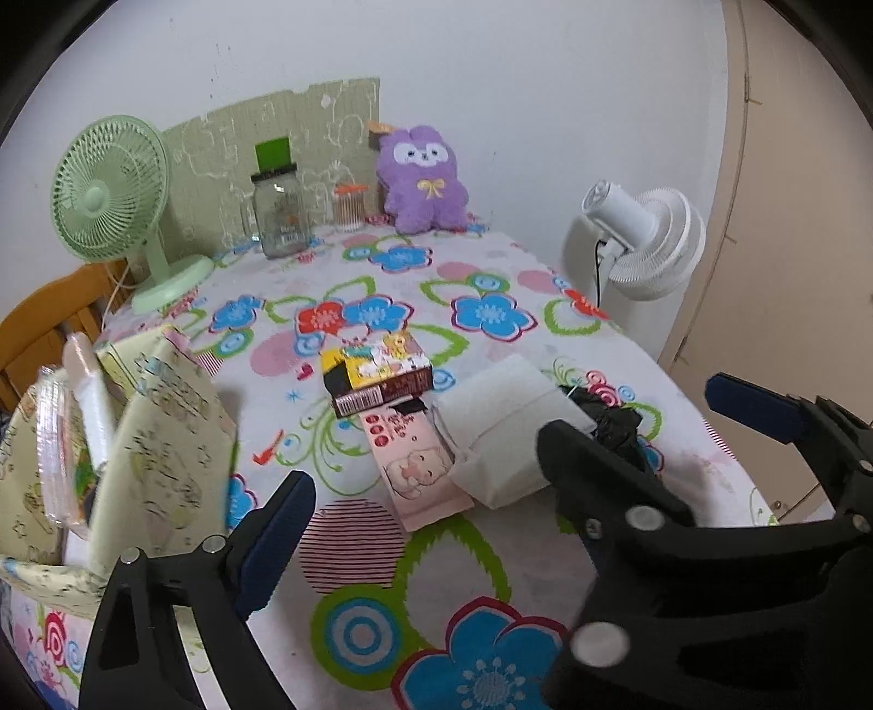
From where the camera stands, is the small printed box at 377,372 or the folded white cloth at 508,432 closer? the folded white cloth
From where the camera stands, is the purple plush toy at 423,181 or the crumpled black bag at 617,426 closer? the crumpled black bag
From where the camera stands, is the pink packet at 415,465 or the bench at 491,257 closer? the pink packet
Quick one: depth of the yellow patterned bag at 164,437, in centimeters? approximately 11.8 centimeters
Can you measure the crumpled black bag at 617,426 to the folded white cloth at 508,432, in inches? approximately 2.4 inches
